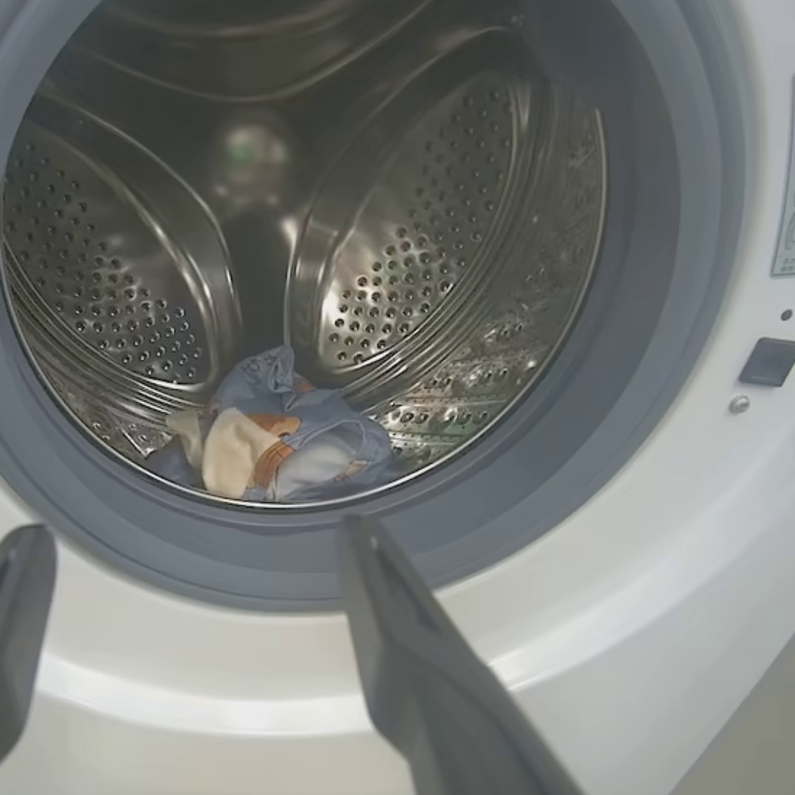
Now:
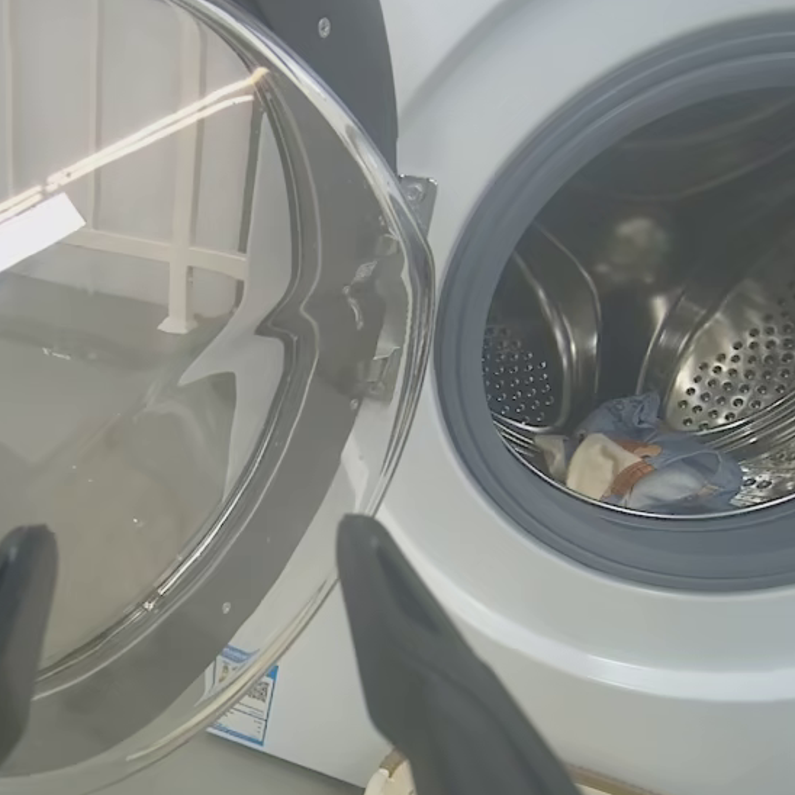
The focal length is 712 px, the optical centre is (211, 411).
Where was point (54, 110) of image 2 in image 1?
out of view
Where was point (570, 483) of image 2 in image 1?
[207, 478]
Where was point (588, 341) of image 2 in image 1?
[221, 280]
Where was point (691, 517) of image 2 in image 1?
[344, 500]
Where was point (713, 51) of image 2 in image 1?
out of view
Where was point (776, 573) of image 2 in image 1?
[437, 573]
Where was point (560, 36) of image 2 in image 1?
out of view
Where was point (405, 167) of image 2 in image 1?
out of view
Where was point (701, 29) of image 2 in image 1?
out of view
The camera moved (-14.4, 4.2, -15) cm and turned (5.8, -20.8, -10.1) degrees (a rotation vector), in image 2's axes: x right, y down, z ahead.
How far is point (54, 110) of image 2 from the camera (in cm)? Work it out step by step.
Same point in image 1: out of view, so can't triangulate
Estimated depth ≈ 19.9 cm
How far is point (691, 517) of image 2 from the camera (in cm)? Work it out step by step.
Same point in image 1: (344, 500)
Lens distortion: small
With the camera's turn undone = (344, 500) rotated by (-5.8, 20.8, 10.1) degrees = (621, 645)
Shift in y = 645 - 517 = 128 px
Pixels from centre = 645 - 411 = 234 px
Depth = (focal length · move down - pixels from centre · move ahead) / shift = (712 · 4.2 - 234 · (-15)) / 128 = (2990.4 - (-3510)) / 128 = 6500.4 / 128 = 50.8 cm
